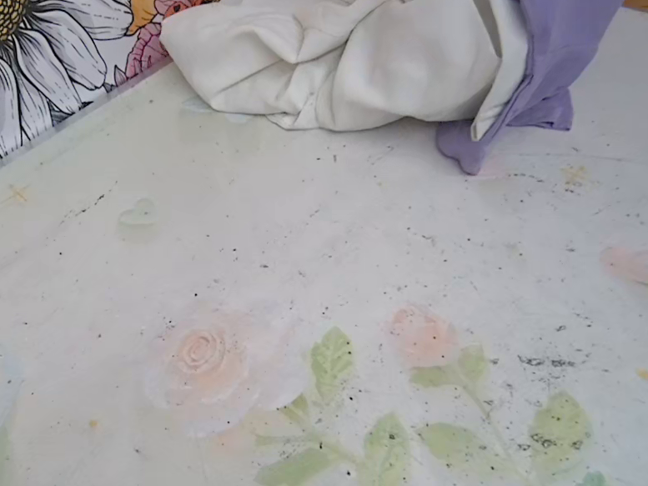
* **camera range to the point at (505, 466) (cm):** 34.3
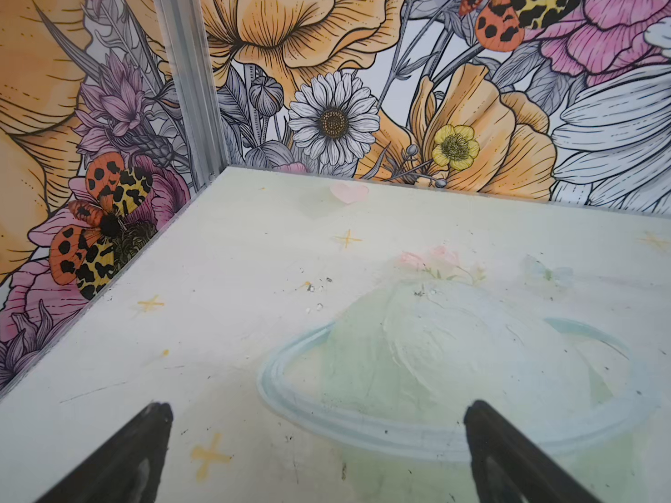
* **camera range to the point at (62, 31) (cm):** 24.8
